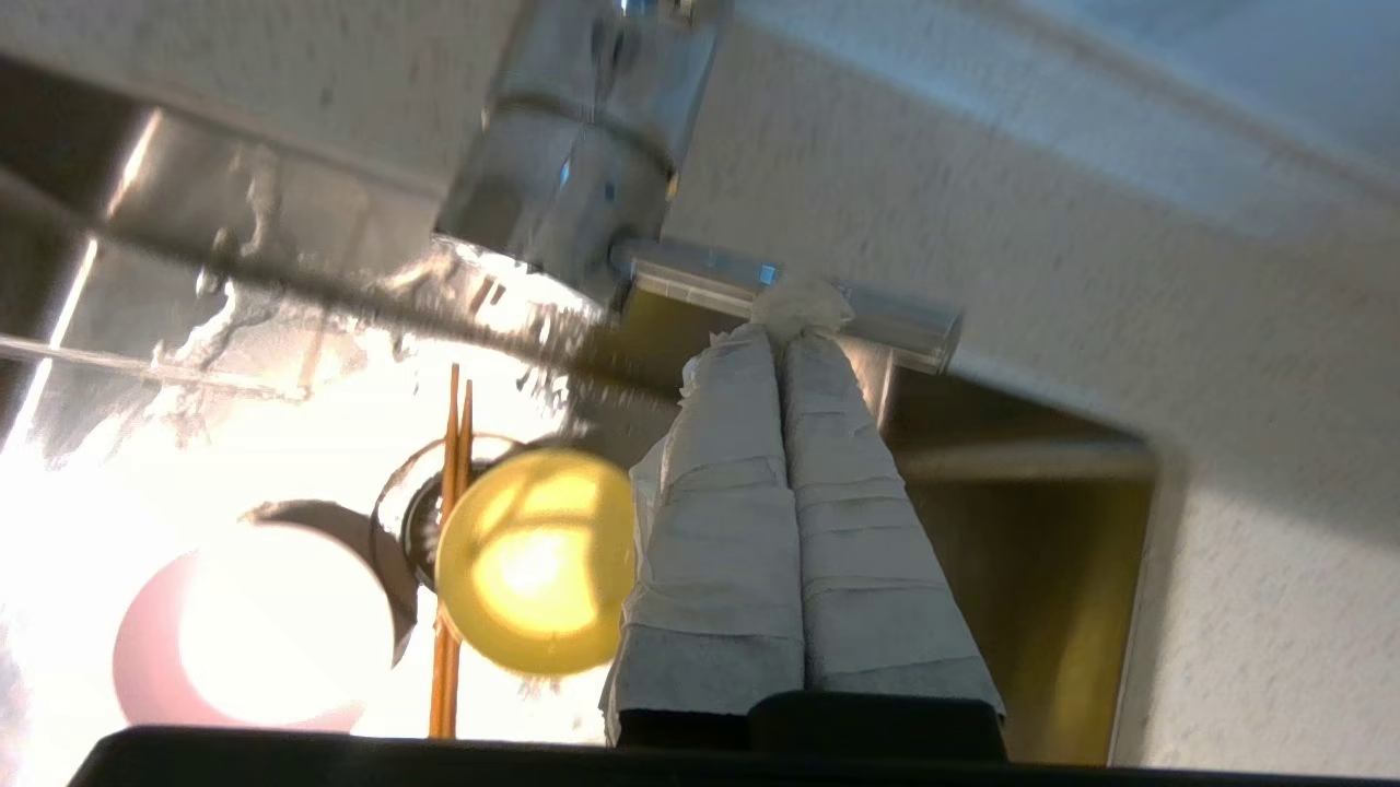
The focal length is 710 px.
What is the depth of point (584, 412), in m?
0.436
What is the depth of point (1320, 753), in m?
0.290
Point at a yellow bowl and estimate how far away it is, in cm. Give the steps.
Location: (537, 561)
Edge pixels: (535, 450), (535, 673)
Apparent span = 673 - 450 = 223 px
Physical span: about 12.9 cm
Depth = focal length * physical span / apparent span = 710 * 12.9 / 223 = 41.1 cm
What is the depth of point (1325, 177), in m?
0.264
